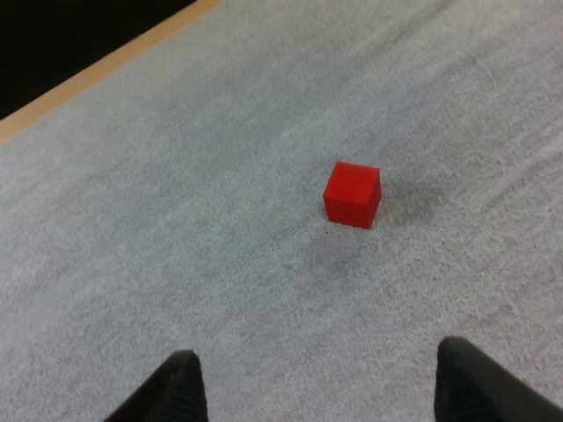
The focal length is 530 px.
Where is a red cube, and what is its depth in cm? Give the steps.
Location: (352, 194)
Endpoints: (346, 224), (358, 165)
Span in pixels = √((358 − 346)² + (224 − 165)²) = 60 px
Real span ≈ 5.3 cm
Distance = focal length × real span / span in pixels = 530 × 5.3 / 60 = 46.8 cm
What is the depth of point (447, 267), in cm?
43.3
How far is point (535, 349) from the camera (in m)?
0.39
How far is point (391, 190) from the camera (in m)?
0.48
